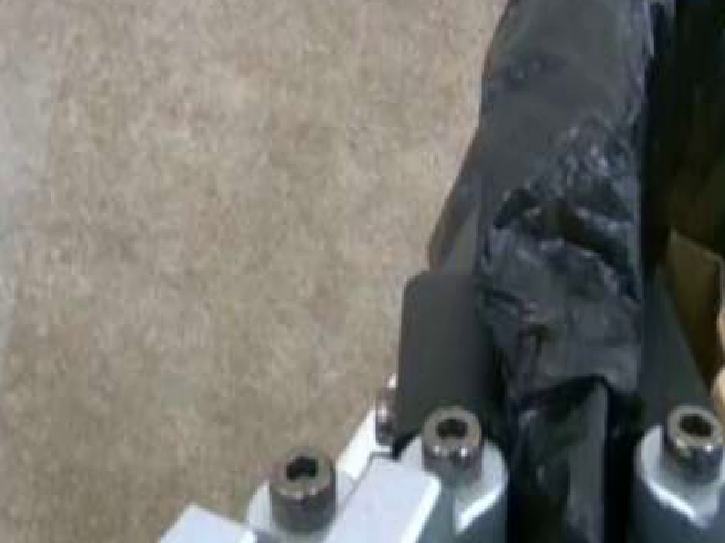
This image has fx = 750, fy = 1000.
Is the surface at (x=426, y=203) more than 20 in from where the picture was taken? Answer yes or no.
yes
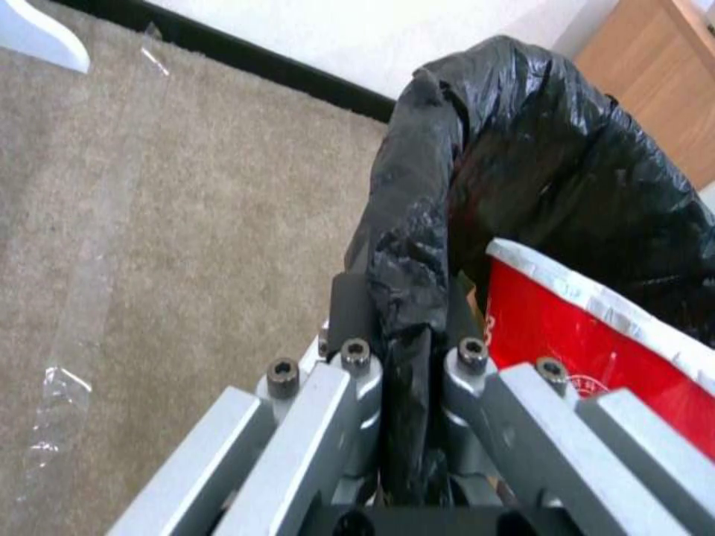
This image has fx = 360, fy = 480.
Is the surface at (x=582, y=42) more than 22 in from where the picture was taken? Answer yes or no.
yes
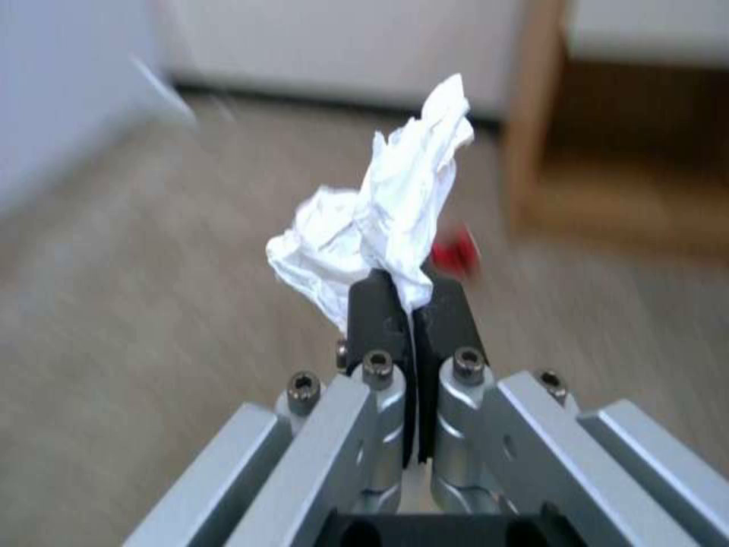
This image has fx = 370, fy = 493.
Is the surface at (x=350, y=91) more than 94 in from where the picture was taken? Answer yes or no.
no
